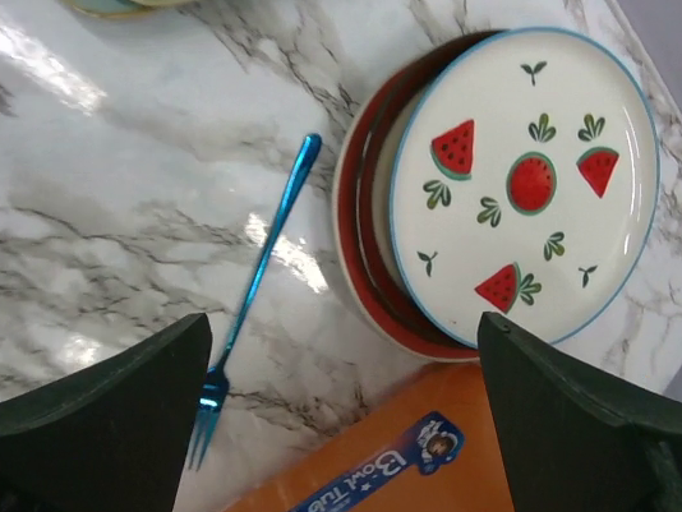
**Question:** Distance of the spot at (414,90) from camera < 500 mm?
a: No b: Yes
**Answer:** b

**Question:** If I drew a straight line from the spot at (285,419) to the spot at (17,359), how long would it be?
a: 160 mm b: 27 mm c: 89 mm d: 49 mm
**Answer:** a

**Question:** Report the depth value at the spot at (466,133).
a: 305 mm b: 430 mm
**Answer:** a

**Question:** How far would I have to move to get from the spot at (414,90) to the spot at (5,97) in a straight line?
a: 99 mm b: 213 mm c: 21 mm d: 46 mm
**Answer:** b

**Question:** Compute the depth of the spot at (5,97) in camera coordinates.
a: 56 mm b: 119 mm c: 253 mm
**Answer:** c

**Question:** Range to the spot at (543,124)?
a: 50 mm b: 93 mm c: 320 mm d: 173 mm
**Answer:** c

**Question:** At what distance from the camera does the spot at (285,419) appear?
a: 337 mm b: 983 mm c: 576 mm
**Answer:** a

